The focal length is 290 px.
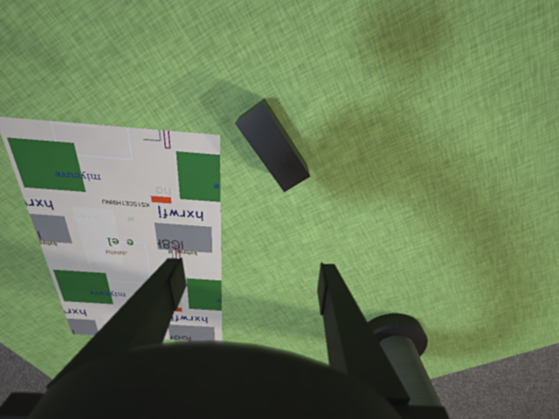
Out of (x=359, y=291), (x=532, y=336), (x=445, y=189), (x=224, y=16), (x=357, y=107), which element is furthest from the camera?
(x=532, y=336)

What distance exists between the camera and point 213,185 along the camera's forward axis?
303 millimetres

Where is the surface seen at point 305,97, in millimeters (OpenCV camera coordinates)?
(23, -102, 263)

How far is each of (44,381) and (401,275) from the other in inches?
94.47

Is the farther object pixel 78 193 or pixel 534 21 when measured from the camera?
pixel 78 193

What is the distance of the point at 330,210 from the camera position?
317 millimetres

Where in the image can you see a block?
[272,145]

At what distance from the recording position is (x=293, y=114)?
0.270m

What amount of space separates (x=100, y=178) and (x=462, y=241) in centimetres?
40.5

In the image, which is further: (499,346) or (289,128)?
(499,346)

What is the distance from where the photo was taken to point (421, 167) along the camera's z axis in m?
0.294

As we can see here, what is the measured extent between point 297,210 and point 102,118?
21.0 cm

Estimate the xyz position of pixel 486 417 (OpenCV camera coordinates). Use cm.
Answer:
(142.9, 144.1, 200.1)

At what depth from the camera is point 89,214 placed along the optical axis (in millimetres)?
319

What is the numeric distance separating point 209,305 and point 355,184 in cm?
24.4

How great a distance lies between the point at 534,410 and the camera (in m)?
1.962

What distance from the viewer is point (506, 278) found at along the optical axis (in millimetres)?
361

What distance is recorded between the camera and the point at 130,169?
0.968ft
